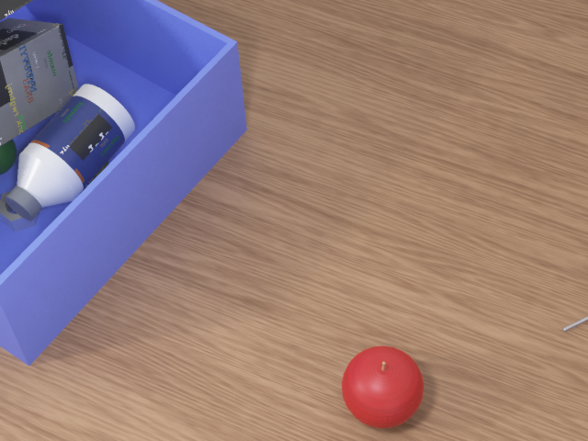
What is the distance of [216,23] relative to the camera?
48.02 inches

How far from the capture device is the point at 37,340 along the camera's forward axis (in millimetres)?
1000

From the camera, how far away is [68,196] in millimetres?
1053

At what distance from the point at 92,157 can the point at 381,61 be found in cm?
30.6

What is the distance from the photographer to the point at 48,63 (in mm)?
1092

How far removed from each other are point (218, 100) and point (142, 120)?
114 mm

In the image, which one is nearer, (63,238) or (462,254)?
(63,238)

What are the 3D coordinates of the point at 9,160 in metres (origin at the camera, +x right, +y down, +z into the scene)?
(-0.255, -0.054, 1.097)

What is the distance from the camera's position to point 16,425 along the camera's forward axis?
97.9cm

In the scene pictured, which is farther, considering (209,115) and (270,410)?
(209,115)

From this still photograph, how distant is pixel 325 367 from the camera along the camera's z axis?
39.29 inches

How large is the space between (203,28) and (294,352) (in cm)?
28.9

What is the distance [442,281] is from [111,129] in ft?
1.032

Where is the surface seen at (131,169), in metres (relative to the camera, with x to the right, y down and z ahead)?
(-0.132, -0.042, 0.996)

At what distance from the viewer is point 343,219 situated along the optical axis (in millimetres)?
1080

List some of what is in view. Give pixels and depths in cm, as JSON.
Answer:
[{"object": "bottle", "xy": [70, 151], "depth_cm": 104.3}]

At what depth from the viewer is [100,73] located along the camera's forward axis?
3.885ft

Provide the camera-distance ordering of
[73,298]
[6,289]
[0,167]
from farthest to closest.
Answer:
[0,167] → [73,298] → [6,289]
